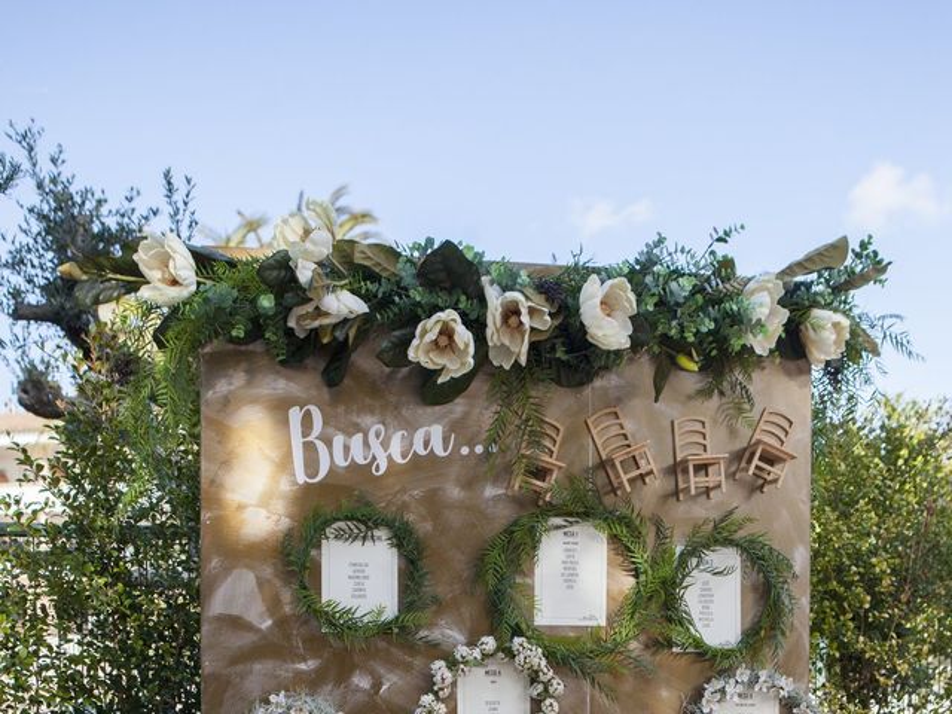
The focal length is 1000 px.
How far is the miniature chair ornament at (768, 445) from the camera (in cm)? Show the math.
Endpoints: (790, 418), (757, 486)
Actual size ≈ 23.9 cm
Apparent size = √((790 − 757)² + (486 − 418)²) = 76 px
Distance from the camera = focal length × actual size ÷ apparent size = 1000 × 23.9 ÷ 76 = 314.5 cm
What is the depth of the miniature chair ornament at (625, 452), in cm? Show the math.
Endpoints: (596, 412), (629, 492)
Actual size ≈ 26.4 cm
Apparent size = √((629 − 596)² + (492 − 412)²) = 87 px
Distance from the camera = focal length × actual size ÷ apparent size = 1000 × 26.4 ÷ 87 = 303.4 cm
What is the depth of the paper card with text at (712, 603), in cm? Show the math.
Endpoints: (719, 548), (719, 647)
Actual size ≈ 30.9 cm
Apparent size = 647 − 548 = 99 px
Distance from the camera = focal length × actual size ÷ apparent size = 1000 × 30.9 ÷ 99 = 312.1 cm
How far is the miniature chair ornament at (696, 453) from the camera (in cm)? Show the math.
Endpoints: (703, 418), (708, 499)
Actual size ≈ 25.0 cm
Apparent size = √((708 − 703)² + (499 − 418)²) = 81 px
Distance from the camera = focal length × actual size ÷ apparent size = 1000 × 25.0 ÷ 81 = 308.6 cm
